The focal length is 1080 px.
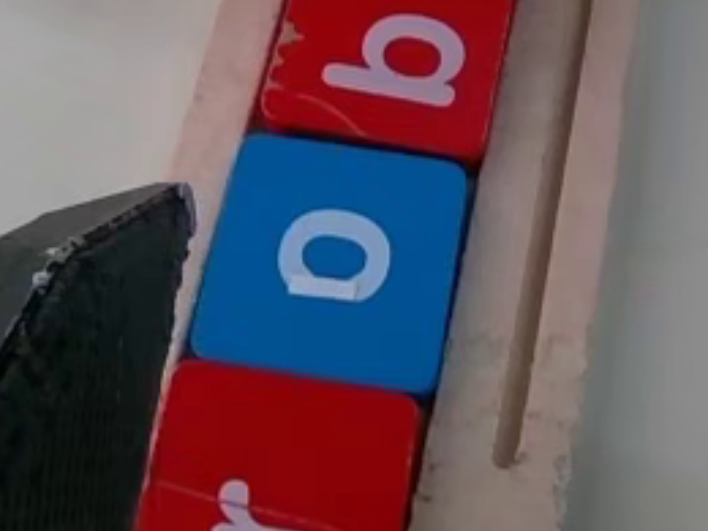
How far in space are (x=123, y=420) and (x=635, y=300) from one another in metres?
0.08

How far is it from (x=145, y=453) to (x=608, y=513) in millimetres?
68

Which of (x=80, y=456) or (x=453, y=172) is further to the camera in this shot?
(x=453, y=172)

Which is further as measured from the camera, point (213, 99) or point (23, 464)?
point (213, 99)

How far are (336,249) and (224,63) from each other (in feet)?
0.11

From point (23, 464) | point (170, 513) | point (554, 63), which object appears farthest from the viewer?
point (554, 63)

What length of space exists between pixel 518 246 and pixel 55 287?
0.256ft

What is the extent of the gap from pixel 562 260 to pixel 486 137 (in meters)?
0.02

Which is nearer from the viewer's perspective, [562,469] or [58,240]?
[58,240]

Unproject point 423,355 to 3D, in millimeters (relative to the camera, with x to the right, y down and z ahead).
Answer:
(9, 11, 134)

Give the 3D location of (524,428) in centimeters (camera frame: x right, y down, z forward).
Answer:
(2.1, 2.0, 13.6)

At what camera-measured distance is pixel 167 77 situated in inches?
6.30

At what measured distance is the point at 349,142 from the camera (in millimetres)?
144

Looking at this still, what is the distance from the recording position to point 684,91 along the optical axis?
153 mm

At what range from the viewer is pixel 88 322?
8.1 cm

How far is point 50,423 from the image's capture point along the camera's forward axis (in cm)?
7.5

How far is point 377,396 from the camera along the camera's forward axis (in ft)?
0.43

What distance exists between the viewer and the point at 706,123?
0.15 m

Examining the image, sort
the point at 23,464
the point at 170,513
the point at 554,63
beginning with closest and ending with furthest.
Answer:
the point at 23,464, the point at 170,513, the point at 554,63

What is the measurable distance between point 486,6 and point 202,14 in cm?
4.4

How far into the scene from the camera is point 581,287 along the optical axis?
0.461 feet

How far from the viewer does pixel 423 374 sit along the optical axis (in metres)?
0.13

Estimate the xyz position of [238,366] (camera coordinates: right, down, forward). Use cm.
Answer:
(-1.4, 1.2, 13.4)
